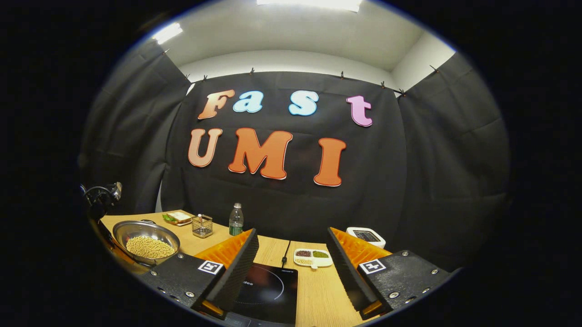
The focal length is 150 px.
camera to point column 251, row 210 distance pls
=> 774 mm
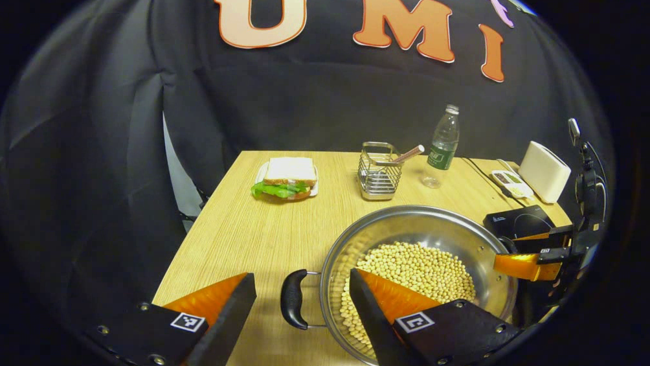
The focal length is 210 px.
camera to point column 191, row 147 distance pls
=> 597 mm
